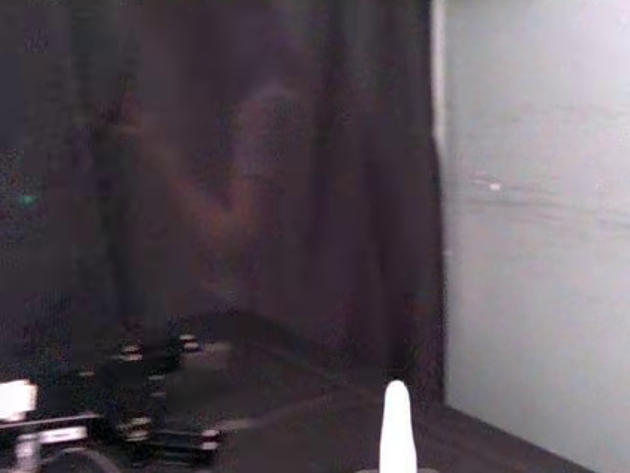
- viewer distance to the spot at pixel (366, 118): 35.2in
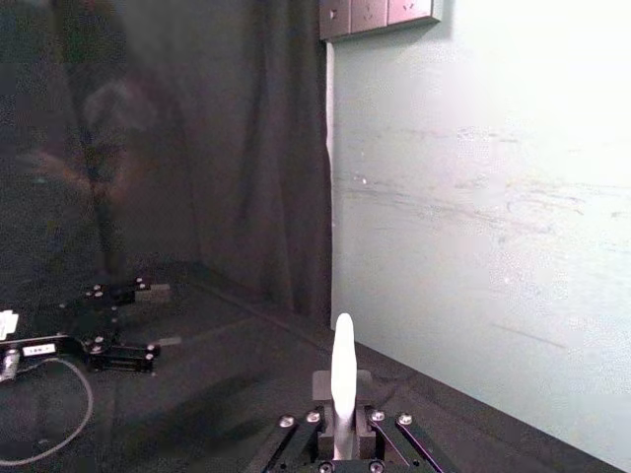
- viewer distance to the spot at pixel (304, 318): 23.8in
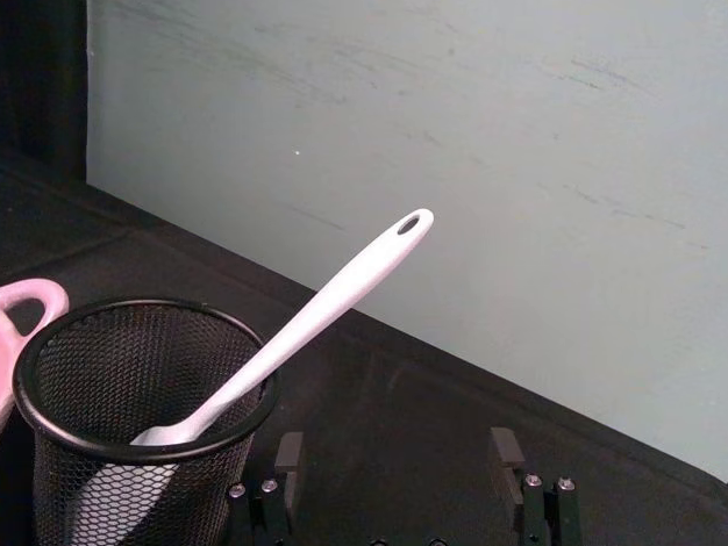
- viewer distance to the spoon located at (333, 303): 6.3in
